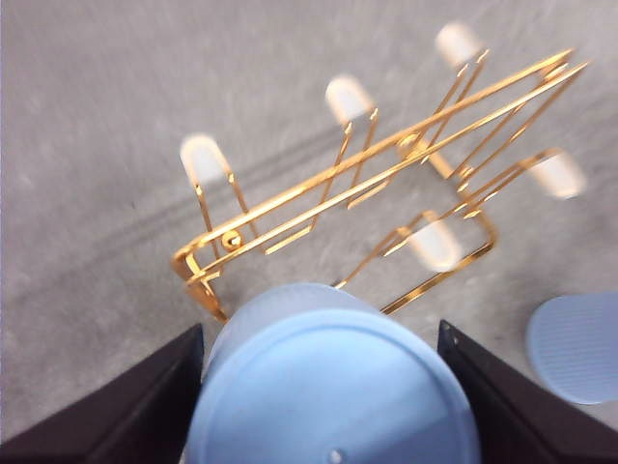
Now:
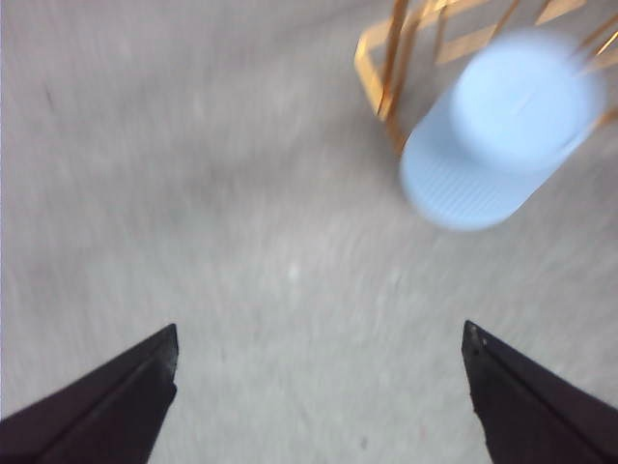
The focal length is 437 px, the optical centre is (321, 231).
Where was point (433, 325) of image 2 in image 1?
out of view
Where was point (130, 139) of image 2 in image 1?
out of view
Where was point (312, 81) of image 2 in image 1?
[139, 300]
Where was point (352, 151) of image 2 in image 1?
hidden
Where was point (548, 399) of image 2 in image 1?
on the gripper
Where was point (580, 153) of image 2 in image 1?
hidden
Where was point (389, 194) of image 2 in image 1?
hidden
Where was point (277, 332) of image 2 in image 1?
out of view
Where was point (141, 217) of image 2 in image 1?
out of view
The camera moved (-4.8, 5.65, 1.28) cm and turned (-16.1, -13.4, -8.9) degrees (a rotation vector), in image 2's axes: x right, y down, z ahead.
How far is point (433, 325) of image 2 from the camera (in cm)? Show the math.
In image 1: out of view, so can't triangulate
Depth ≈ 32.6 cm
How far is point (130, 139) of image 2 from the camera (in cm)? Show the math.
In image 1: out of view, so can't triangulate
Depth ≈ 35.6 cm
